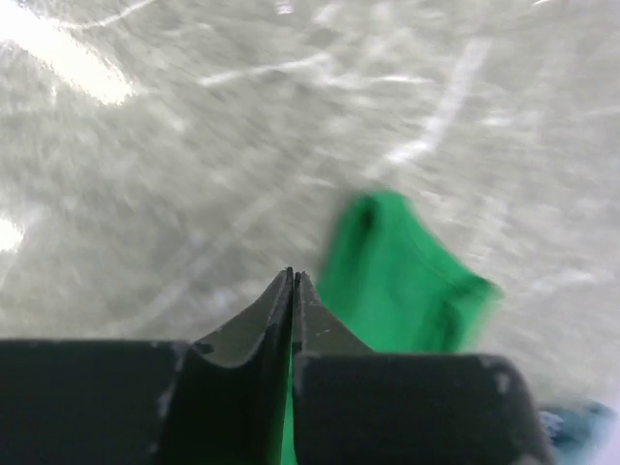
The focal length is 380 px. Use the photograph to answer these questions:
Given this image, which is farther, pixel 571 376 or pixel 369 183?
pixel 571 376

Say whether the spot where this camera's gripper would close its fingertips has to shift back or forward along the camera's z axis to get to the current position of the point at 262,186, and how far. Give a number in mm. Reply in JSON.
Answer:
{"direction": "forward", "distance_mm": 88}

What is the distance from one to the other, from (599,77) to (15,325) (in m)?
0.529

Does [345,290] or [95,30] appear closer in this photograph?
[95,30]

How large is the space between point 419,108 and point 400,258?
4.51 inches

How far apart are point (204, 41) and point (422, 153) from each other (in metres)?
0.177

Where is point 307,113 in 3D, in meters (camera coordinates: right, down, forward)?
(-0.001, -0.077, 0.240)

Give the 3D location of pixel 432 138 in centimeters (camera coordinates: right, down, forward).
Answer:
(9.7, -7.6, 29.6)

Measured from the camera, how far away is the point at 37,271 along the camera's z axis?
0.624 ft

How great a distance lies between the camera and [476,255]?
14.08 inches

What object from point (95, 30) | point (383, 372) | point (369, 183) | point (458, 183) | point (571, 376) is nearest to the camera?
point (383, 372)

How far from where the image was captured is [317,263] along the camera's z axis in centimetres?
27.2

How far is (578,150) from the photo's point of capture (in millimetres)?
400

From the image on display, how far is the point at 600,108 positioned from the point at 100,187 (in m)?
0.478

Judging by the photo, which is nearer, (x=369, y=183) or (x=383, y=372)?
(x=383, y=372)

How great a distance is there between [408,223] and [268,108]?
0.137 meters

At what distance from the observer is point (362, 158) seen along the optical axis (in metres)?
0.269

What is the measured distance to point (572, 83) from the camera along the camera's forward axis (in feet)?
1.199

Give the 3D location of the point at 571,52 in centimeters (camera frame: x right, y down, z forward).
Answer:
(24.7, -17.2, 35.3)

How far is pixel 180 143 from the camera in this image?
0.208 metres

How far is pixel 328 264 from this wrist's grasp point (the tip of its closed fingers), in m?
0.125

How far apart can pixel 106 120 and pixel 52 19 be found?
0.152 feet

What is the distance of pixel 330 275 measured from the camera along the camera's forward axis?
0.881ft

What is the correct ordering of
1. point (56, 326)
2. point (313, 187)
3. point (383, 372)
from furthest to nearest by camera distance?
point (313, 187), point (56, 326), point (383, 372)

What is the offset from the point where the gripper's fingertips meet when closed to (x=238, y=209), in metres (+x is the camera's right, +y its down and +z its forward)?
(-0.037, -0.033, 0.085)

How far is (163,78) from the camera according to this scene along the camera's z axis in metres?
0.196

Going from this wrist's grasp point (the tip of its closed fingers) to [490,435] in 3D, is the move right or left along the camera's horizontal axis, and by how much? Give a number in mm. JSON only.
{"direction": "right", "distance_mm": 20}
